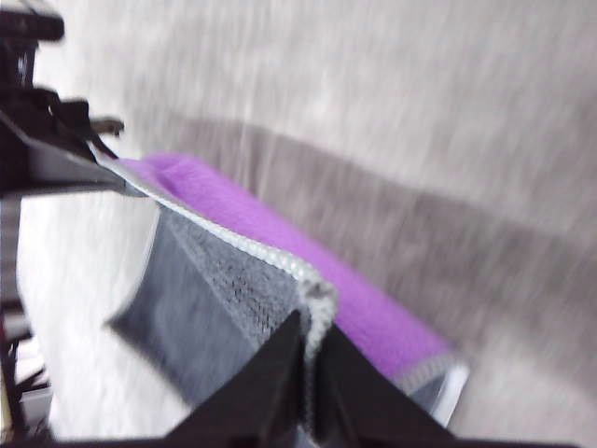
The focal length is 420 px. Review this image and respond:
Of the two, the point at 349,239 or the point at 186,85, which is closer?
the point at 349,239

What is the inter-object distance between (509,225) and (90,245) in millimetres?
433

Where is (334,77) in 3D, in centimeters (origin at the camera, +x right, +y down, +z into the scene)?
(1.2, -6.3, 18.4)

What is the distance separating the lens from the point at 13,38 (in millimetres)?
240

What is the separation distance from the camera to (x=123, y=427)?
0.364 m

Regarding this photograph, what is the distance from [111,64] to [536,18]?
0.398 meters

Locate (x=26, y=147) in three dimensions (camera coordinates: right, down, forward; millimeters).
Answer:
(-148, -40, 224)

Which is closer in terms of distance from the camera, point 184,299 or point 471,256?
point 471,256

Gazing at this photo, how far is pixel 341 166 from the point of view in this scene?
179 mm

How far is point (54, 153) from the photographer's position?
0.747 ft

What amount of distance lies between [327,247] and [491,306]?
73mm

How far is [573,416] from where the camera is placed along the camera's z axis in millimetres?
113

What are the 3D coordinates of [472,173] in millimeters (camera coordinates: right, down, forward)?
(53, -16, 136)

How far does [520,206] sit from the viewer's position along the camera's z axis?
12.5 cm

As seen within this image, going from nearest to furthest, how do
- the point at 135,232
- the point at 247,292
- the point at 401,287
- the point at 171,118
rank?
the point at 401,287
the point at 247,292
the point at 171,118
the point at 135,232

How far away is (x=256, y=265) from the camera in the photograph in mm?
189

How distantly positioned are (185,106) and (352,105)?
15.9 centimetres

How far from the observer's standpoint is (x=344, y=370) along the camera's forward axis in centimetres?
8.8

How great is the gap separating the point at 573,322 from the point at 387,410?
0.070 m

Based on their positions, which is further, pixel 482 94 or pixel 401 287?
pixel 401 287

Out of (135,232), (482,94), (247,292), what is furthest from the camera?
(135,232)

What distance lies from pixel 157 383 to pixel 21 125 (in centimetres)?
19.8

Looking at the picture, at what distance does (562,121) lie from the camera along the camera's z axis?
0.385 ft
